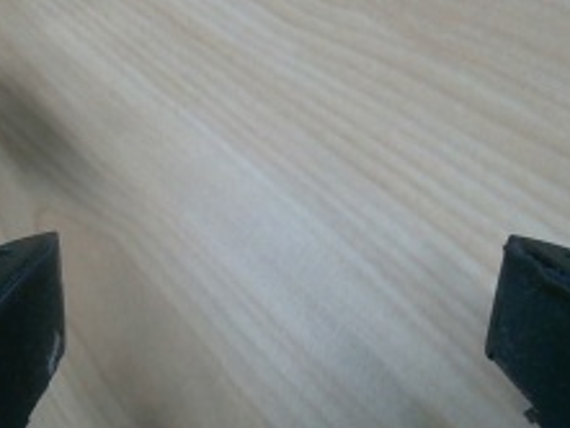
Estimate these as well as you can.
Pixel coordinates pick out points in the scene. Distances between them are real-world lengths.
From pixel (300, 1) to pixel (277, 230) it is 10 cm.
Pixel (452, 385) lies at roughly 12 cm from the camera.
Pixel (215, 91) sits 18 cm from the camera.
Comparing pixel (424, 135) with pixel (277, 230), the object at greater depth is pixel (424, 135).
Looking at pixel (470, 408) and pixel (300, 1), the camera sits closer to pixel (470, 408).
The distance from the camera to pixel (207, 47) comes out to 19 cm.
